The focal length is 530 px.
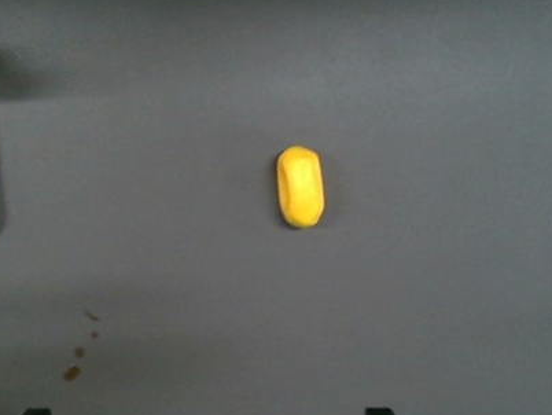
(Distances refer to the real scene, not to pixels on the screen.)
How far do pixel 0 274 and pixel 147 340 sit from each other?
17.7 centimetres

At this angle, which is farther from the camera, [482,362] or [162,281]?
[482,362]

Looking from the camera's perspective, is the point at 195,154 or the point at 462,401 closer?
the point at 195,154

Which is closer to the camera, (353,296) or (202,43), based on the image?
(202,43)

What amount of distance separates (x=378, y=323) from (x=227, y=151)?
25.6 centimetres

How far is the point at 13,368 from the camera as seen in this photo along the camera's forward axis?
56.9 centimetres

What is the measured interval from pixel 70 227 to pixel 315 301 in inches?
11.02

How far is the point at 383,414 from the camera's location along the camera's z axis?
129mm

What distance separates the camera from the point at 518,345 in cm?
62.2

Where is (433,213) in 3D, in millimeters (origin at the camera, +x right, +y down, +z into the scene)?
(170, 7, 591)

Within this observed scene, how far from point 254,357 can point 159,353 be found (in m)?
0.108

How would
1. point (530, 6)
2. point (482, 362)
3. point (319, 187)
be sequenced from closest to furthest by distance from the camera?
point (319, 187) → point (530, 6) → point (482, 362)

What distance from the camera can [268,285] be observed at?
58.4cm

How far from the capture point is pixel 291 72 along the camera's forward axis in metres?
0.557

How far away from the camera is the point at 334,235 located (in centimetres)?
58.4

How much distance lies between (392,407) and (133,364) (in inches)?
11.97

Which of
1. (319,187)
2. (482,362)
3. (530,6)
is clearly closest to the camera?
(319,187)

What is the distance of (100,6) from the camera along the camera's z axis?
53.0cm

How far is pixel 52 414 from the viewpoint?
0.580 meters

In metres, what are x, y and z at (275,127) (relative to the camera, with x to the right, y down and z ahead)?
(-0.002, -0.084, 0.562)

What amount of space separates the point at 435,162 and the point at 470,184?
0.046 m

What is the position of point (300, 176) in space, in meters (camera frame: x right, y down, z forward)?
(0.023, -0.030, 0.523)

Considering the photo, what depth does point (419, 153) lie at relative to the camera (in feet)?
1.906
